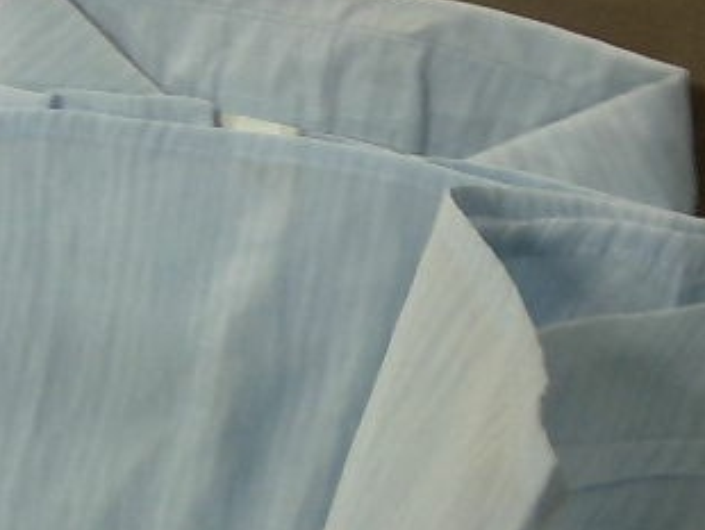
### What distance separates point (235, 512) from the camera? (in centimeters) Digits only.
30.6

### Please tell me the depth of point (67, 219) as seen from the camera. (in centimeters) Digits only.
32.2

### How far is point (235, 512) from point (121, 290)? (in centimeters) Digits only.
7.4

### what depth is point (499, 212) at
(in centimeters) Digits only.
27.6

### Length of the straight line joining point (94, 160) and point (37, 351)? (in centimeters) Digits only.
6.4

